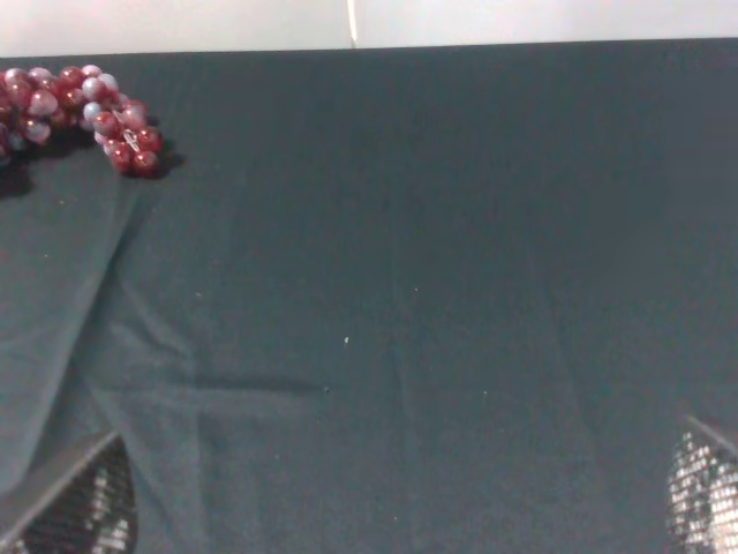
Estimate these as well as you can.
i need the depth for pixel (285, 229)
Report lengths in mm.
482 mm.
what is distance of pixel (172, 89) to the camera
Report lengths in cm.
About 60.2 cm.
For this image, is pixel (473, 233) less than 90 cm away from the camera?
yes
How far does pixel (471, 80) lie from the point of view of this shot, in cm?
57.9 cm or so.
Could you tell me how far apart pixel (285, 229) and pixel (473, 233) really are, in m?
It comes to 0.129 m.
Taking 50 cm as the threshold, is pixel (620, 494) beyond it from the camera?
no
